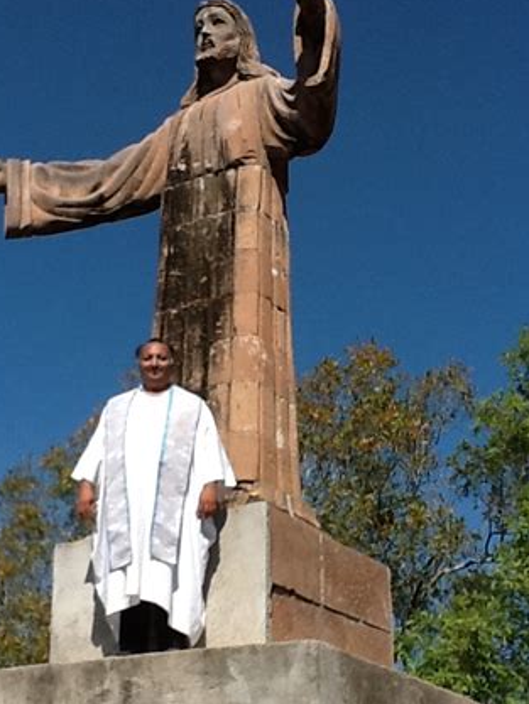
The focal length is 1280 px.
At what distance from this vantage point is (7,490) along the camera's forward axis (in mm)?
23138

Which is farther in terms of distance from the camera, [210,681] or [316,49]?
[316,49]

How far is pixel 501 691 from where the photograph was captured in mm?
16994

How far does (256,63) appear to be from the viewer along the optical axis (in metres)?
7.44

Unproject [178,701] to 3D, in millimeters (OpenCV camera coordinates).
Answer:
(-344, 1397, 5096)

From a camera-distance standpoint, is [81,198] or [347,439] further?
[347,439]

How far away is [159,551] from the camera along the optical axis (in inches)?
223

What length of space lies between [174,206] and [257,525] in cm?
213

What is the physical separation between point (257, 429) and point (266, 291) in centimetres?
81

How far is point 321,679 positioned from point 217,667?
0.46 meters

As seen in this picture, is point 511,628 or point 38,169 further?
point 511,628

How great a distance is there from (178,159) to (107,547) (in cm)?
247

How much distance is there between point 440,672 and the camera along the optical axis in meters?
16.7

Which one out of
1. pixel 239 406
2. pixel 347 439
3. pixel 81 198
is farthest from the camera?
pixel 347 439

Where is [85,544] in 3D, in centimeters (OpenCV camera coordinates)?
(-89, 96, 634)

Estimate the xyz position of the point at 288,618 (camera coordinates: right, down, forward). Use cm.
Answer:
(11, 122, 586)

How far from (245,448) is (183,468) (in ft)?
1.76

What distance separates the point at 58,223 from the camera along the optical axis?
7.72 meters

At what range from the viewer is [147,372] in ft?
20.5

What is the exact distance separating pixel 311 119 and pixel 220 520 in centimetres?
233

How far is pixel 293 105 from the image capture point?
275 inches

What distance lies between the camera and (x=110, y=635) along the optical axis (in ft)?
19.8

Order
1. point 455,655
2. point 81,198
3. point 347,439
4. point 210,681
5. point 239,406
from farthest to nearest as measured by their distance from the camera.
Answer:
1. point 347,439
2. point 455,655
3. point 81,198
4. point 239,406
5. point 210,681
